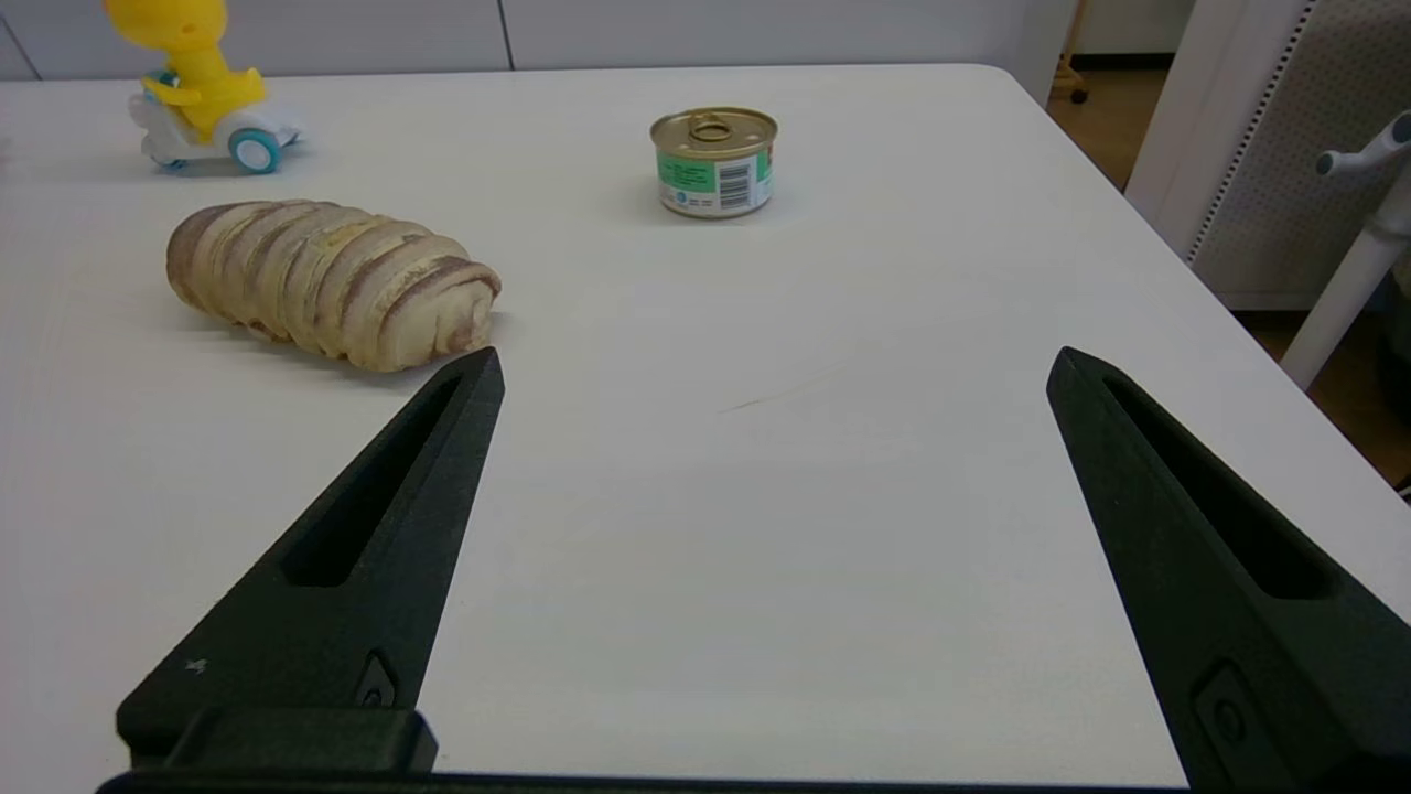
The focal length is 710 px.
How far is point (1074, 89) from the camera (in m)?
2.399
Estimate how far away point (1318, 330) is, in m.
1.126
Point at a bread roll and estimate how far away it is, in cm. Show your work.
Location: (332, 280)
Edges: (169, 240), (490, 322)
Size in pixels = √((490 - 169)² + (322 - 240)²) = 331 px
True size ≈ 14.9 cm
Depth = focal length × true size / size in pixels = 710 × 14.9 / 331 = 32.0 cm
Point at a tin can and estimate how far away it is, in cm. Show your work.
Location: (712, 161)
Edges: (656, 162), (773, 162)
Size in pixels = 773 - 656 = 117 px
True size ≈ 6.3 cm
Depth = focal length × true size / size in pixels = 710 × 6.3 / 117 = 38.2 cm
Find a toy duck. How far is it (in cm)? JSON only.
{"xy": [193, 88], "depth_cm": 42.2}
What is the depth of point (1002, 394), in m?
0.310
